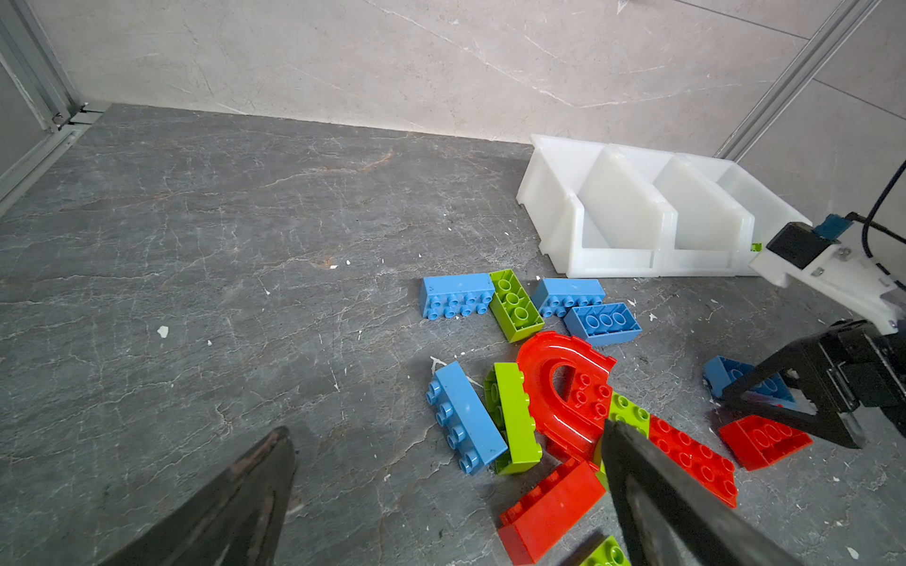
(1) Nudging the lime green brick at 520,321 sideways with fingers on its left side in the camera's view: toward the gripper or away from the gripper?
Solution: Away from the gripper
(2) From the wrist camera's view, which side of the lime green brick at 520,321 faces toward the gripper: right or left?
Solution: Left
